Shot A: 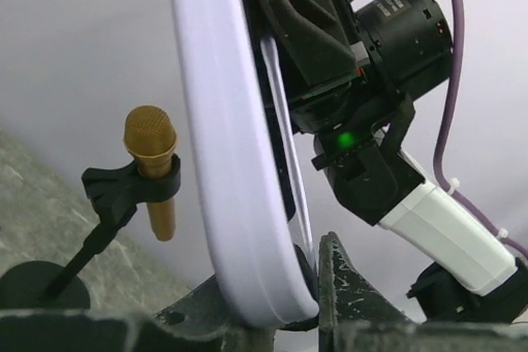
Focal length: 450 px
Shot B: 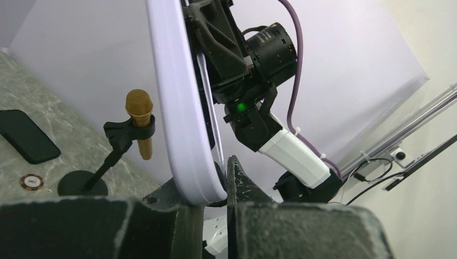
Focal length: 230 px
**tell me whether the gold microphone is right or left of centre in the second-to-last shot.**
left

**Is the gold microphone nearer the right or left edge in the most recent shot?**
left

